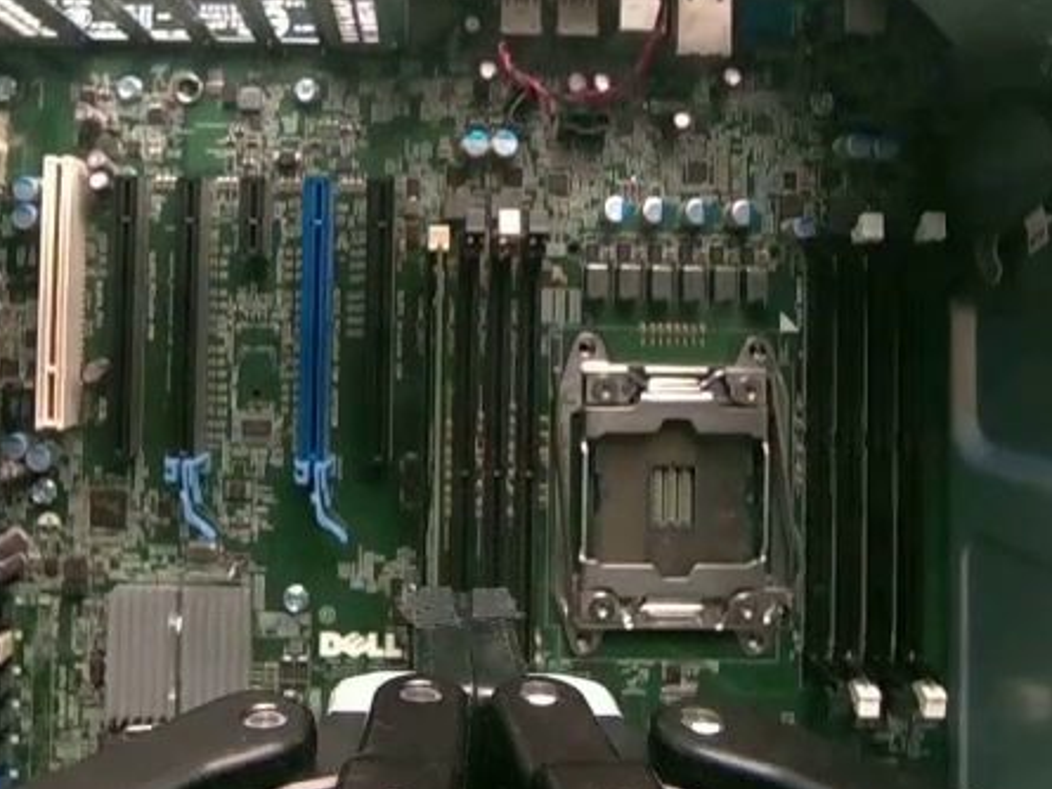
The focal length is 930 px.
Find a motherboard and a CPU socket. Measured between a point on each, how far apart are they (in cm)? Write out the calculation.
Motherboard: at (360, 334), depth: about 30.6 cm
CPU socket: at (660, 447), depth: about 30.2 cm
Offset across the image: about 10.4 cm
Depth offset = 30.6 - 30.2 = 0.4 cm
Straight-line distance = sqrt(offset across the image^2 + depth offset^2) = sqrt(10.4^2 + 0.4^2) = 10.4 cm
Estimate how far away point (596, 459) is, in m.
0.30
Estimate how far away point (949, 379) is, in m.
0.31
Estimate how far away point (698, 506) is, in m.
0.30
